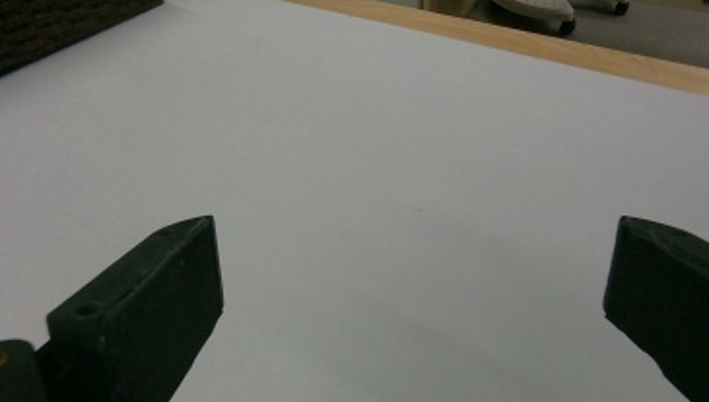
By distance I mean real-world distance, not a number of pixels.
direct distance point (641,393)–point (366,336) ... 121 millimeters
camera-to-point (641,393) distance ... 171 millimeters
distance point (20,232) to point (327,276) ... 191 millimeters
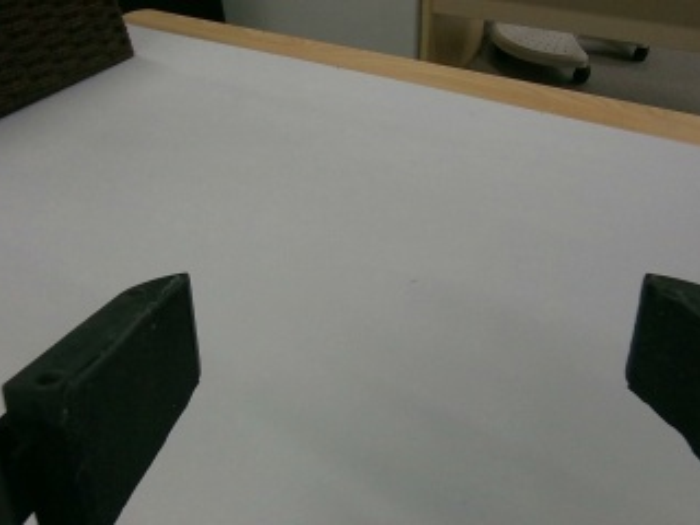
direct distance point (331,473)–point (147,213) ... 214 millimeters
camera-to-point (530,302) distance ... 243 millimeters
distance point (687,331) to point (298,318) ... 191 millimeters
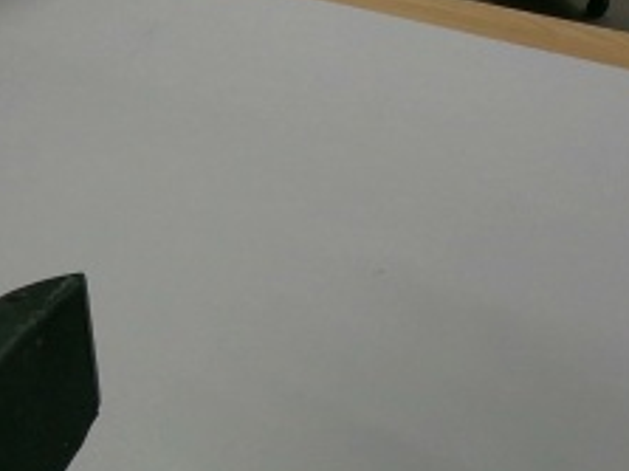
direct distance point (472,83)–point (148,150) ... 189 millimeters
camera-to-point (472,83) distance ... 361 millimeters
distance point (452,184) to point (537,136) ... 62 millimeters
